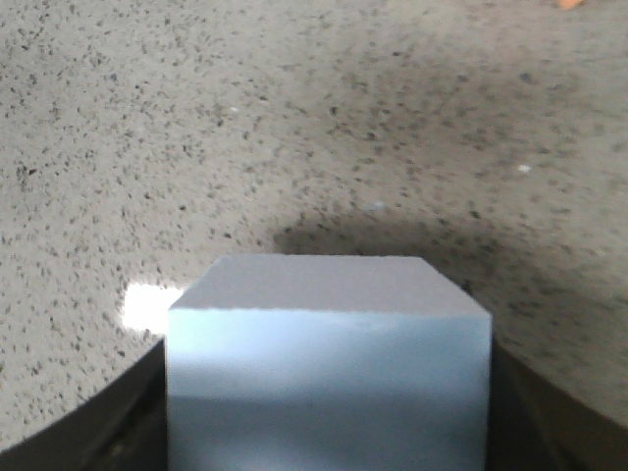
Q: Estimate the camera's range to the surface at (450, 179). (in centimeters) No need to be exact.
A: About 17 centimeters.
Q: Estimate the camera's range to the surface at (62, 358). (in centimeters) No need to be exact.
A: About 18 centimeters.
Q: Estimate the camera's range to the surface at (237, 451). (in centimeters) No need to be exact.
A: About 9 centimeters.
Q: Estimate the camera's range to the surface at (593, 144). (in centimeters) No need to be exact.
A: About 17 centimeters.
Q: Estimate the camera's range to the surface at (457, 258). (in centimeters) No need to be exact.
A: About 17 centimeters.
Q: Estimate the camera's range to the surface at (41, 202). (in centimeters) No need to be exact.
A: About 18 centimeters.
